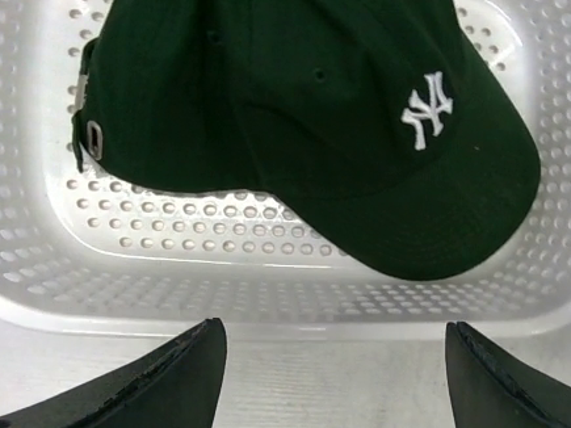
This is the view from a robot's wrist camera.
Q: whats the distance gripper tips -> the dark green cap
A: About 127mm.
